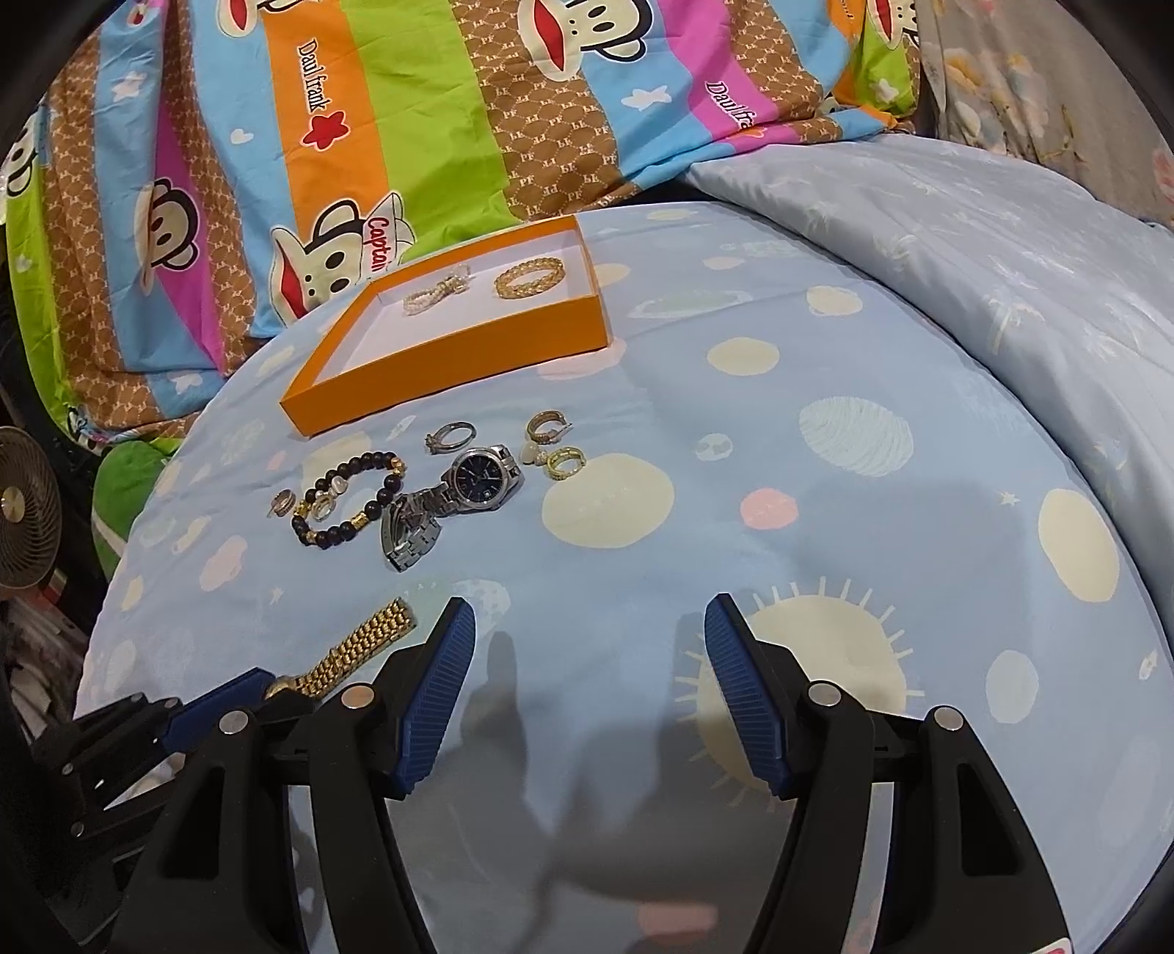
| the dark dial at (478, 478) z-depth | 0.18 metres |
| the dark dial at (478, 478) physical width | 0.02 metres |
